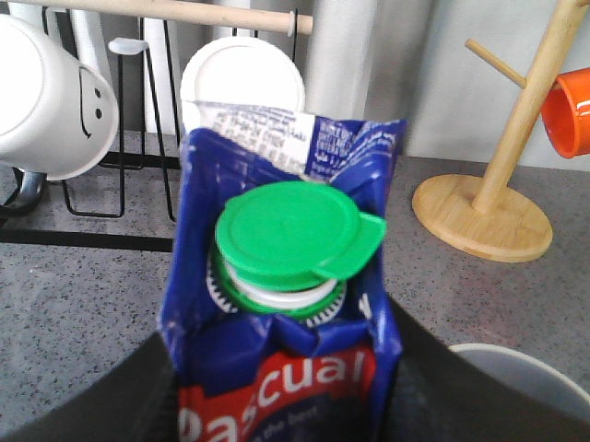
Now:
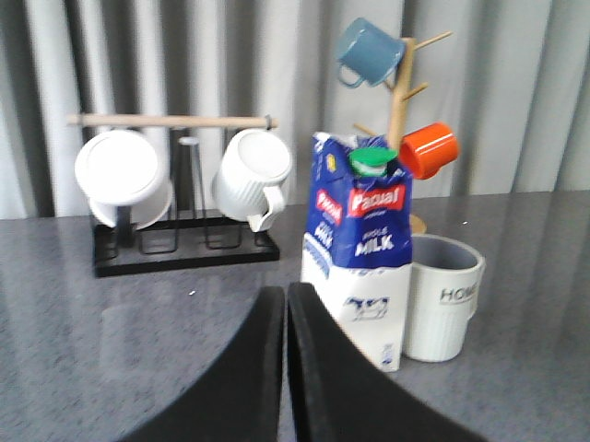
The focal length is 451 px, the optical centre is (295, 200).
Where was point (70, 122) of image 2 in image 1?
out of view
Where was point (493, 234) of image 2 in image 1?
out of view
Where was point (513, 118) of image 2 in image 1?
out of view
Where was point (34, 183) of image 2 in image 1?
hidden
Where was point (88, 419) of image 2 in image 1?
out of view
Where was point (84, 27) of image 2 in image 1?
out of view
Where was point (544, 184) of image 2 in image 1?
out of view
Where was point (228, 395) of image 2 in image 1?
on the gripper
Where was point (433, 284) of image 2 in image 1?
out of view
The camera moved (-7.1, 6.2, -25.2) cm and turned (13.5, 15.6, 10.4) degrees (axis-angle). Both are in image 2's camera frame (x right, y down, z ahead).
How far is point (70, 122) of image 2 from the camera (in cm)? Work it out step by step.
Match in image 1: out of view, so can't triangulate
Depth by eye ~ 50.6 cm
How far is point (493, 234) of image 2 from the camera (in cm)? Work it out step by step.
Match in image 1: out of view, so can't triangulate
Depth by eye ~ 71.2 cm
